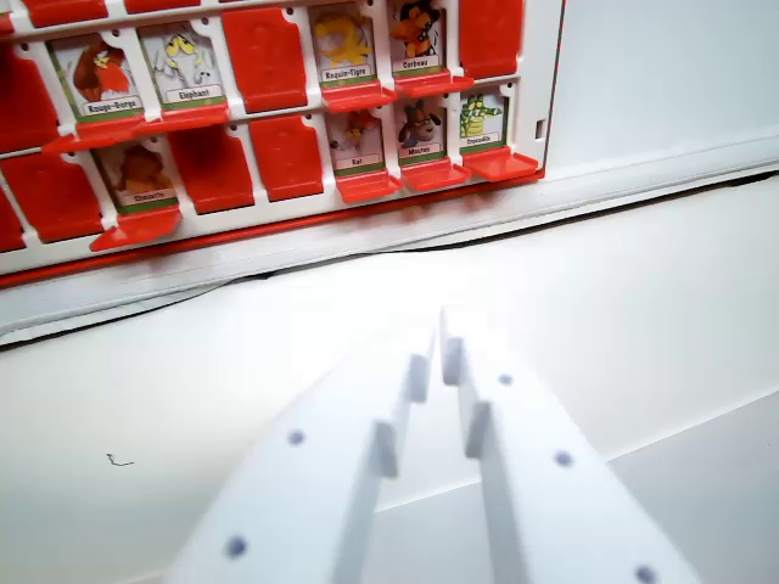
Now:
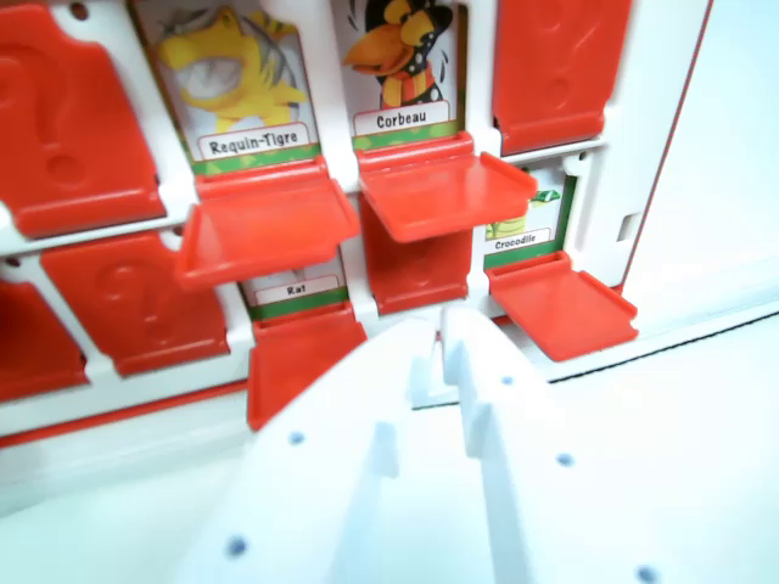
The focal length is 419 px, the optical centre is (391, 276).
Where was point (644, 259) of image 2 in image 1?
[559, 160]
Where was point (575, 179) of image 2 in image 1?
[507, 99]
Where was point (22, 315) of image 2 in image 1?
[233, 156]
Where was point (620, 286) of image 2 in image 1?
[543, 169]
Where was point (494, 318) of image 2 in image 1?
[468, 189]
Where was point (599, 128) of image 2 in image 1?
[514, 67]
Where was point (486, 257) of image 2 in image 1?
[461, 148]
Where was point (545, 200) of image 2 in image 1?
[494, 113]
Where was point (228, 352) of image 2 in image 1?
[322, 191]
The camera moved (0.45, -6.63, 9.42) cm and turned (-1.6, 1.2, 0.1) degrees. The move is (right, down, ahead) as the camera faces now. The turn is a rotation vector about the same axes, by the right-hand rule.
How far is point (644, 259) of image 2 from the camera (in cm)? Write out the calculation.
In image 1: (559, 160)
Lens distortion: small
With the camera's turn undone = (559, 160) rotated by (1.6, -1.2, -0.1) degrees = (550, 148)
Disparity in y = 148 - 259 = -111 px
Pixels from centre = 148 - 276 = -128 px
Depth = (focal length * move down - pixels from centre * move ahead) / disparity = (419 * (-6.63) - (-128) * 9.42) / (-111) = (-2777.97 - (-1205.76)) / (-111) = -1572.21 / (-111) = 14.2 cm
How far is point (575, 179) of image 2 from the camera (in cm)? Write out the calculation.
In image 1: (507, 99)
Lens distortion: small
With the camera's turn undone = (507, 99) rotated by (1.6, -1.2, -0.1) degrees = (499, 86)
Disparity in y = 86 - 179 = -93 px
Pixels from centre = 86 - 276 = -190 px
Depth = (focal length * move down - pixels from centre * move ahead) / disparity = (419 * (-6.63) - (-190) * 9.42) / (-93) = (-2777.97 - (-1789.8)) / (-93) = -988.17 / (-93) = 10.6 cm
